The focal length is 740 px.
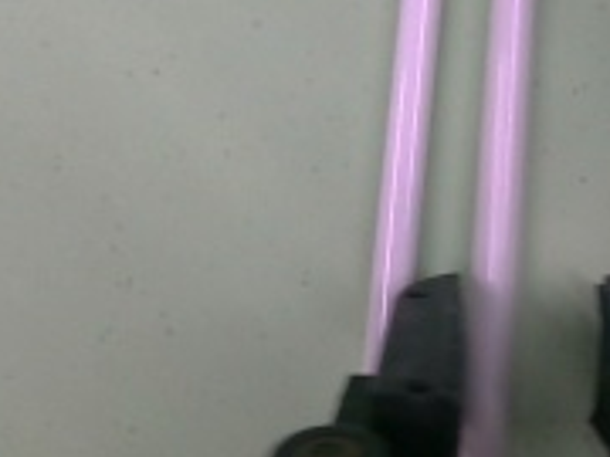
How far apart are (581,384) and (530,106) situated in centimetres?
4.2

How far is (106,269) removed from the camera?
0.120 meters

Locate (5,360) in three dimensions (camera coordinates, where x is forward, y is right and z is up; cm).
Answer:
(12.5, -4.5, -2.1)

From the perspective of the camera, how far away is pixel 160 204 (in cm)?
11.7

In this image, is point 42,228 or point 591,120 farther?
point 42,228

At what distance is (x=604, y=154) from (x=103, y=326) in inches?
3.13

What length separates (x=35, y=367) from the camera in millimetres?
124

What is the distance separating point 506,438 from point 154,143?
68 millimetres

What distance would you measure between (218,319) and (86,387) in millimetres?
24

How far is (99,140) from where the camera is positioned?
119 millimetres

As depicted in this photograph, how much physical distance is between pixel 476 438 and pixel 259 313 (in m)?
0.038

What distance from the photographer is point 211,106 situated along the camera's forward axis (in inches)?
4.50

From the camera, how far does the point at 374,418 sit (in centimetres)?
7.0

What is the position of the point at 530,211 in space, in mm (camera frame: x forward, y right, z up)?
(103, 32, 3)

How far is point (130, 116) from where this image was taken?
0.385 feet

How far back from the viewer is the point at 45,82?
0.394ft

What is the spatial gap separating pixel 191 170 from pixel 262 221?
13 millimetres

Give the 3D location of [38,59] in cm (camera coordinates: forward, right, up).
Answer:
(12.0, -3.7, 2.4)

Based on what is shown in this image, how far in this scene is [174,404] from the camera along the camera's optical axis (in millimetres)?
119
